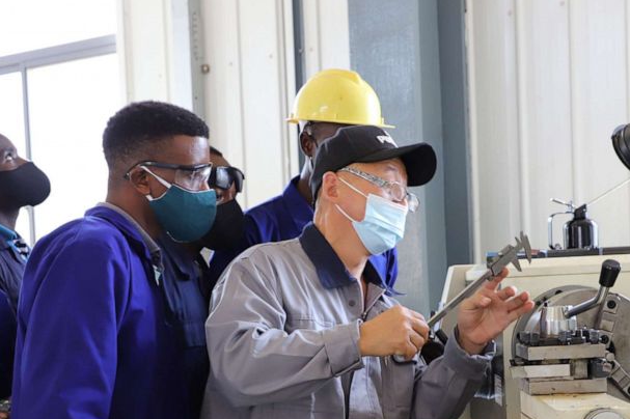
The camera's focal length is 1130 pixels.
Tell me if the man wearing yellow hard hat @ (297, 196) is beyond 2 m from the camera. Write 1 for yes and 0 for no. 1
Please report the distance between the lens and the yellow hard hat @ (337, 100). Around 2.79 m.
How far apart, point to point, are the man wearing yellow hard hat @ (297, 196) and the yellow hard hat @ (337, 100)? Close to 0.34 m.
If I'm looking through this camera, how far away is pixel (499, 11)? Maybe 3.43 m.
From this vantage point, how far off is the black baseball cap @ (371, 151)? Around 2.02 m.
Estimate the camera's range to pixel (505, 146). About 3.47 m from the camera.
